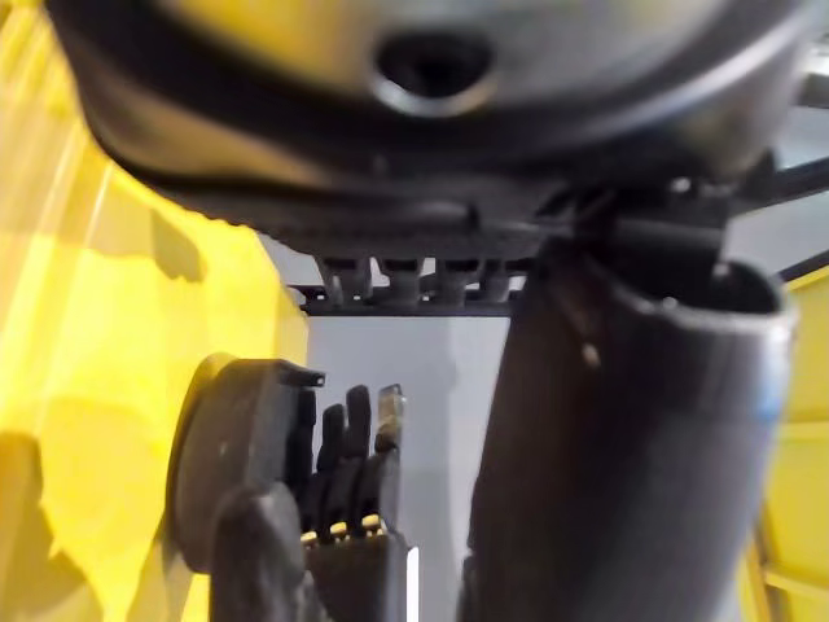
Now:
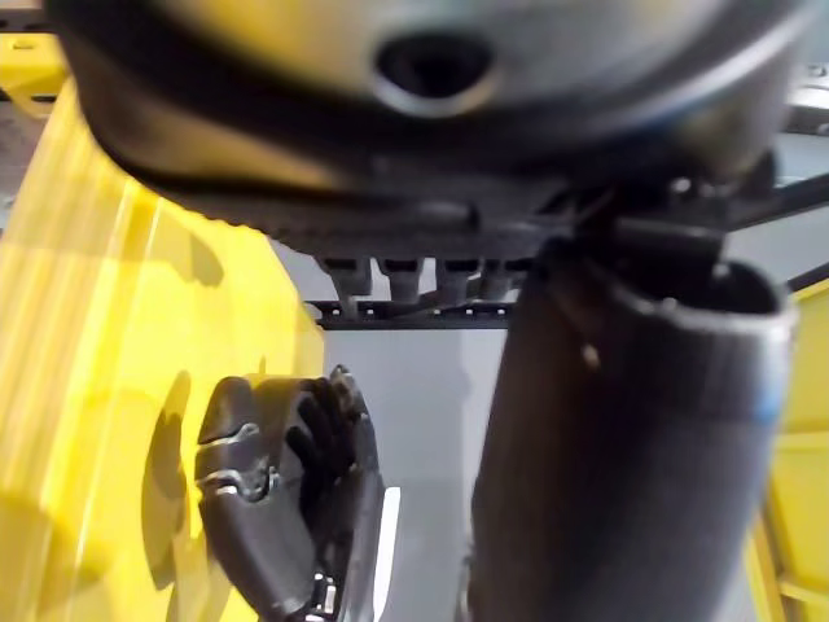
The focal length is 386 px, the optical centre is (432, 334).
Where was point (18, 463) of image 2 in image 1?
out of view
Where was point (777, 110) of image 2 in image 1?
on the gripper
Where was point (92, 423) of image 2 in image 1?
[29, 419]
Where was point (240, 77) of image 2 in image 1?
on the gripper
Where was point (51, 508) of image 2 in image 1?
out of view
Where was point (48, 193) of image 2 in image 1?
out of view
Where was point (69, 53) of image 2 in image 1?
on the gripper
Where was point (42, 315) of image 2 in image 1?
out of view
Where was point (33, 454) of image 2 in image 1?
out of view
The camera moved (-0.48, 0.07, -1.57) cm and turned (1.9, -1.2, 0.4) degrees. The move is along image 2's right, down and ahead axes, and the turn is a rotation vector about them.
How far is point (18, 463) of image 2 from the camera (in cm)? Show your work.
Match in image 1: out of view, so can't triangulate
Depth ≈ 13.1 cm
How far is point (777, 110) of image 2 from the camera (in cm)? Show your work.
Match in image 1: it moves with the camera, so can't triangulate
Depth ≈ 4.6 cm
